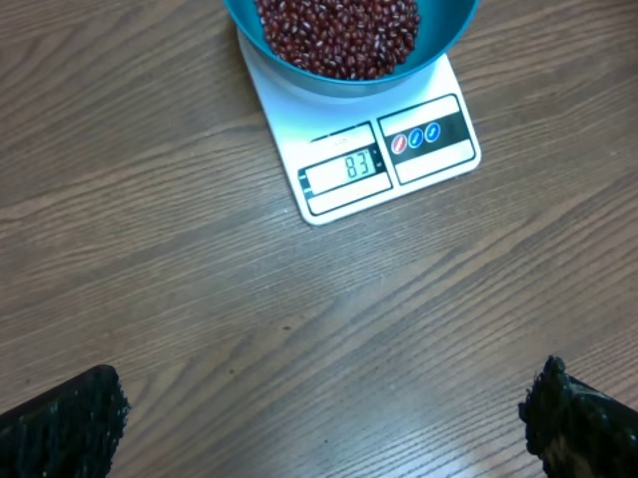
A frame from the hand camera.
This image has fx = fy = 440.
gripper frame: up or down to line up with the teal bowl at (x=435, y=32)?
Up.
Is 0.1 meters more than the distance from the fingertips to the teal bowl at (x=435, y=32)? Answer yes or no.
No.
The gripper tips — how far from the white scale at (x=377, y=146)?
10.5 inches.
